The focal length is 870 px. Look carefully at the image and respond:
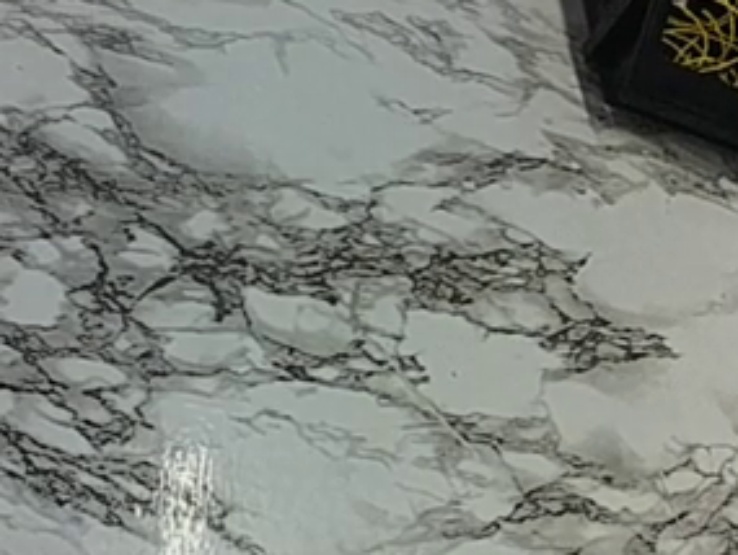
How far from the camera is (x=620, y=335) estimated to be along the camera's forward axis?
0.349 m

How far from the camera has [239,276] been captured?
299 millimetres

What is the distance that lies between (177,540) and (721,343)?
0.253 meters

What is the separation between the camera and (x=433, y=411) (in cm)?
29.6

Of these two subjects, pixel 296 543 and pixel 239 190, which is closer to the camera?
pixel 296 543

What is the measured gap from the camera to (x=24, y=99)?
306mm

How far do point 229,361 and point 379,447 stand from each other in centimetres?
5.6

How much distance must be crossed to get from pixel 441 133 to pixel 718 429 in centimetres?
17.4

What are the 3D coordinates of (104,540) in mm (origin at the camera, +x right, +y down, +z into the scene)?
(-75, 73, 232)

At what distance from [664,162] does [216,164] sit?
0.236 m

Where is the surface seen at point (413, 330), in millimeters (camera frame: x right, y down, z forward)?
(16, 19, 312)

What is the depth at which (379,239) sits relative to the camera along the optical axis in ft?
1.086

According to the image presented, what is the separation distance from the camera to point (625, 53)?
1.394 ft

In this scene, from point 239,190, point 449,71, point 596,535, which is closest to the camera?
point 596,535

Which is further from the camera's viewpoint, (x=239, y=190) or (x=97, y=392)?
(x=239, y=190)

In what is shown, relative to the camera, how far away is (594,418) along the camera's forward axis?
1.046 feet

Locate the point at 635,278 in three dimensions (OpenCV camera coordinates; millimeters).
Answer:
(117, 1, 371)

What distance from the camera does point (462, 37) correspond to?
425 millimetres

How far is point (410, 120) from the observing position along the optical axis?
1.231ft

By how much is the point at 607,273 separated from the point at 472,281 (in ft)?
0.232

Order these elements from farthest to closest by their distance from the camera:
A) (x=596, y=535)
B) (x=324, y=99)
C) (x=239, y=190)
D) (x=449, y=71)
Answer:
(x=449, y=71) → (x=324, y=99) → (x=239, y=190) → (x=596, y=535)

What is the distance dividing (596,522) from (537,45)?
0.855ft

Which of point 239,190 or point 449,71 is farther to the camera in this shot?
point 449,71
